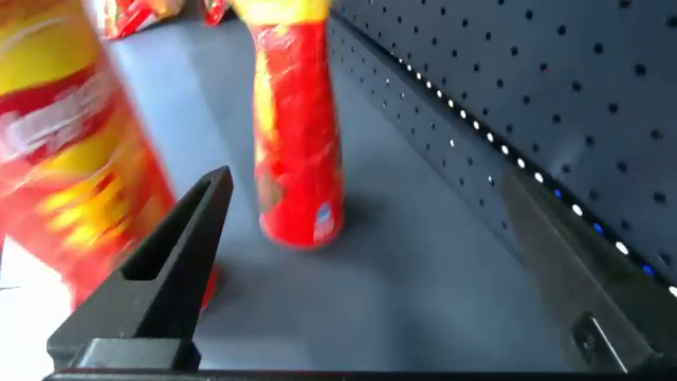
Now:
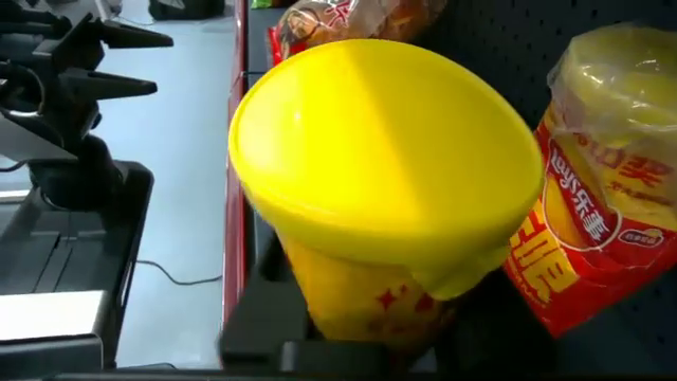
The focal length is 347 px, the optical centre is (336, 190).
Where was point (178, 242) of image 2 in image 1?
hidden
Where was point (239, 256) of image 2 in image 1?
hidden
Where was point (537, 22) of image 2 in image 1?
out of view
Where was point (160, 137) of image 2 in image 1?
hidden
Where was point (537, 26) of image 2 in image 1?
out of view
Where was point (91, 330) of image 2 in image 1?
out of view
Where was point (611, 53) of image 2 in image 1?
out of view
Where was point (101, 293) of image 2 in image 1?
out of view
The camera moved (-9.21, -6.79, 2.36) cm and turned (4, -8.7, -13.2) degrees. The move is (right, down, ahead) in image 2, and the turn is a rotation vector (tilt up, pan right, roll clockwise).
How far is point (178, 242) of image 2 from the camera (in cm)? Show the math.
In image 1: hidden, so can't triangulate
Depth ≈ 136.5 cm
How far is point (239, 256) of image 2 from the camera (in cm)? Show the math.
In image 1: hidden, so can't triangulate
Depth ≈ 29.1 cm
